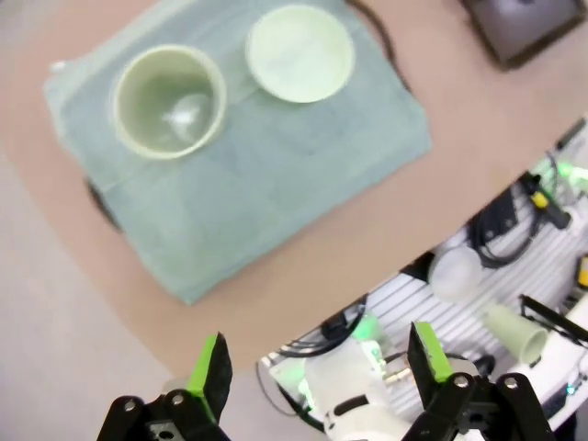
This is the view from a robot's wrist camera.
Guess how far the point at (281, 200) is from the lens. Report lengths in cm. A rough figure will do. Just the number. 41
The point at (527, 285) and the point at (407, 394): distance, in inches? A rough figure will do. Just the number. 16
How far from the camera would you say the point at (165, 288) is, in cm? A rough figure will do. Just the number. 41
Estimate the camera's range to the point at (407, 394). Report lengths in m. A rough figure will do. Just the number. 0.71
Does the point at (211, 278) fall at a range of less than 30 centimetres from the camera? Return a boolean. false
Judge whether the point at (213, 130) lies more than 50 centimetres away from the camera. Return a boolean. false
